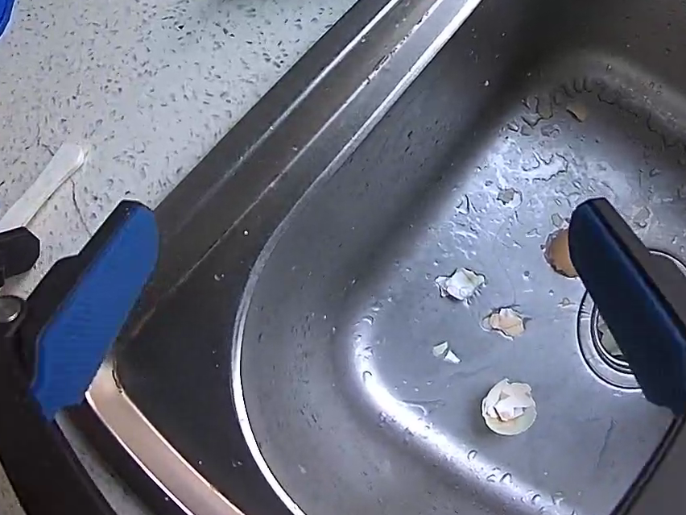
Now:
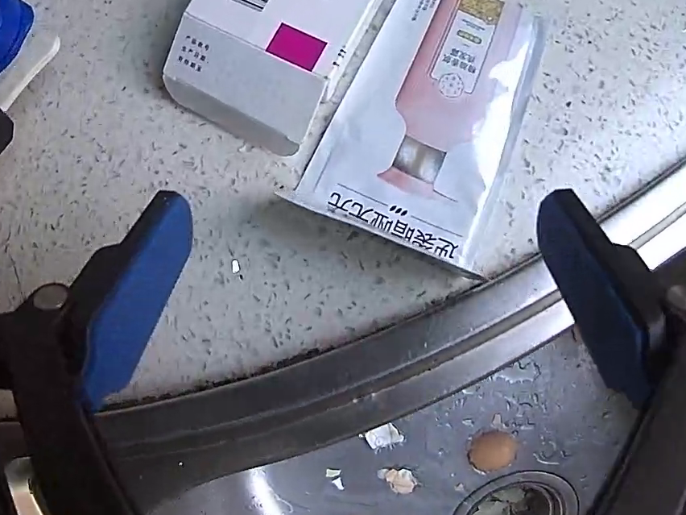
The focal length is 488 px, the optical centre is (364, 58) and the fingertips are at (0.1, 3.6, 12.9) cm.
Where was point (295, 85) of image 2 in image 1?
out of view
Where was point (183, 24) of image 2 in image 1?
out of view
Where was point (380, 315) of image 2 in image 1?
[345, 7]
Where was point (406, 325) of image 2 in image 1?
[363, 0]
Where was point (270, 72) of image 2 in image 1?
out of view
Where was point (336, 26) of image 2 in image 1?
out of view
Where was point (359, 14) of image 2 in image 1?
out of view
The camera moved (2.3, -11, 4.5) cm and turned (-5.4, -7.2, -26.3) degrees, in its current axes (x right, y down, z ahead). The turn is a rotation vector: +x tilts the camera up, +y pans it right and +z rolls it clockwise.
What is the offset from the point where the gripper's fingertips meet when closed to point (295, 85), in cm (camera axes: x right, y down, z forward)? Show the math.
Same point in image 1: out of view, so can't triangulate
Depth by eye ≈ 14.6 cm
Right of the camera = (x − centre x) × depth / focal length = (295 − 364) × 14.6 / 488 = -2.1 cm
Down from the camera = (y − centre y) × depth / focal length = (85 − 58) × 14.6 / 488 = 0.8 cm
From the fingertips = (right, down, depth) − fingertips = (-2.1, 0.8, 14.6) − (0.1, 3.6, 12.9) = (-2.2, -2.8, 1.7) cm
Would closing now pinch that exact spot? no
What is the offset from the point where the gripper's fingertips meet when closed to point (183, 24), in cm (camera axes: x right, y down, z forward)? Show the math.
Same point in image 1: out of view, so can't triangulate
Depth by eye ≈ 15.3 cm
Right of the camera ≈ -6.0 cm
Down from the camera ≈ -1.1 cm
From the fingertips = (right, down, depth) − fingertips = (-6.0, -1.1, 15.3) − (0.1, 3.6, 12.9) = (-6.1, -4.7, 2.4) cm
Would closing now pinch that exact spot? no
